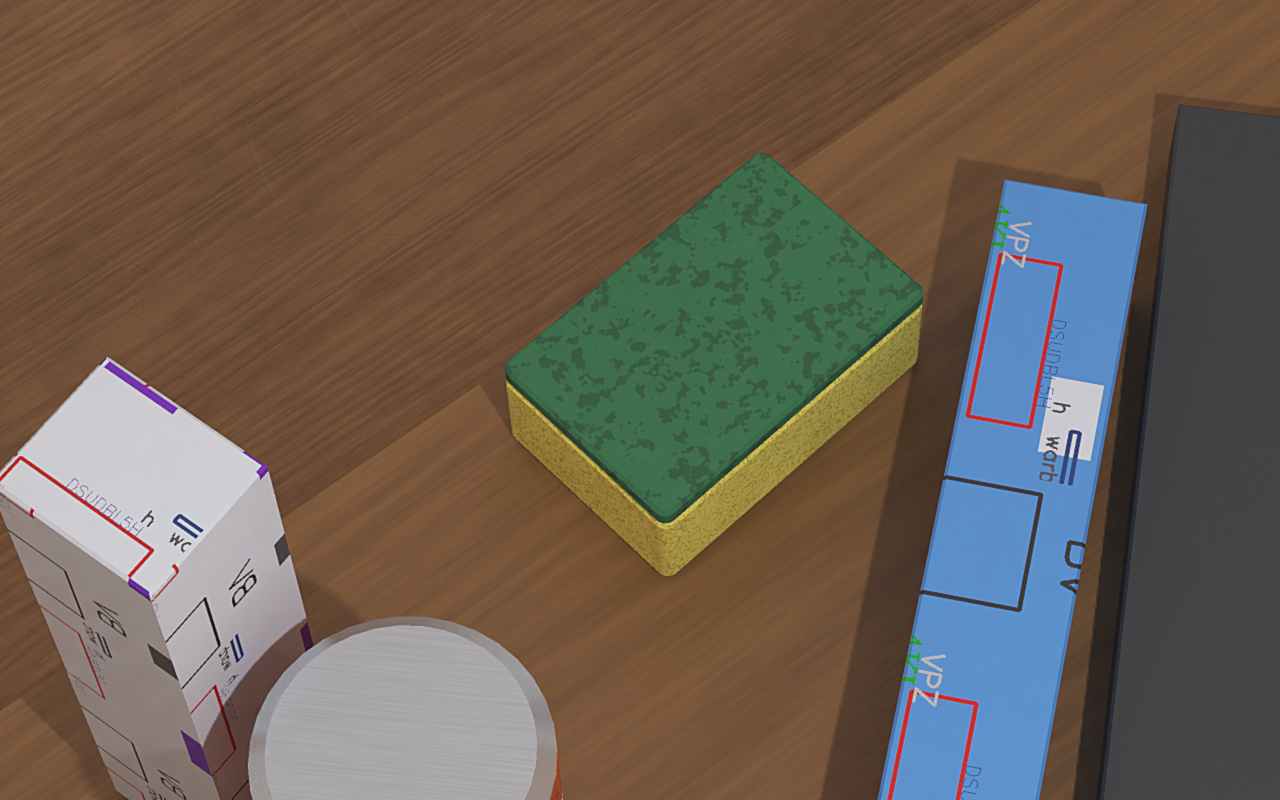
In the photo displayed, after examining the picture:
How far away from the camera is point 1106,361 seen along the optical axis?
0.884 m

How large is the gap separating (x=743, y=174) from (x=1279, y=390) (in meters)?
0.147

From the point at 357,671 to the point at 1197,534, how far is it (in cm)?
23.2

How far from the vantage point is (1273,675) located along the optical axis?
2.844 ft

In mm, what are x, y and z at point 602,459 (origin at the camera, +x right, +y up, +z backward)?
(-9, -15, -887)

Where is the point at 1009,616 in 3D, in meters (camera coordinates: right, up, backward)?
(0.088, -0.052, -0.853)

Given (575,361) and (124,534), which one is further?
(575,361)

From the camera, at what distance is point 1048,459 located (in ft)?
2.861

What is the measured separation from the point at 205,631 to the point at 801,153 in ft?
3.904

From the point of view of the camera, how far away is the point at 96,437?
742mm

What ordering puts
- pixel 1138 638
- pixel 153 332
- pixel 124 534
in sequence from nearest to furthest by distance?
pixel 124 534
pixel 1138 638
pixel 153 332

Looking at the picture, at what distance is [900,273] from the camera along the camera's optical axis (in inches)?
35.79

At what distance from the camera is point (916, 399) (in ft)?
3.064

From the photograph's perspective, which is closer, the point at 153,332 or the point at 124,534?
the point at 124,534

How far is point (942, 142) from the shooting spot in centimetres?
97.1

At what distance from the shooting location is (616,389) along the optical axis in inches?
35.25

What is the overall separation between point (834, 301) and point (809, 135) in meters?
1.029
